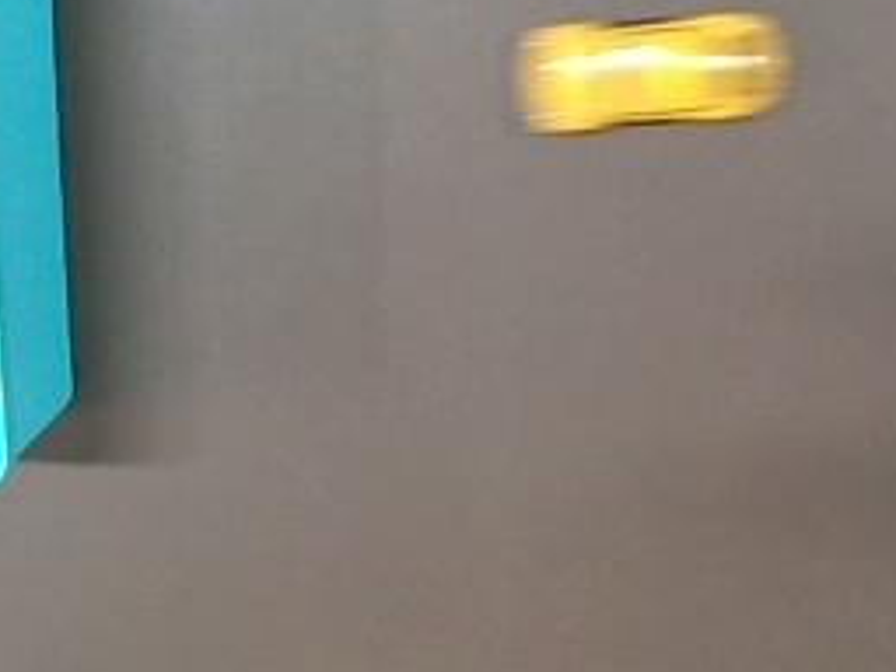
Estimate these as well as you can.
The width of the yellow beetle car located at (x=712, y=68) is 0.04 metres.
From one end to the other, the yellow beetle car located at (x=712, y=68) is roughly 0.12 metres.
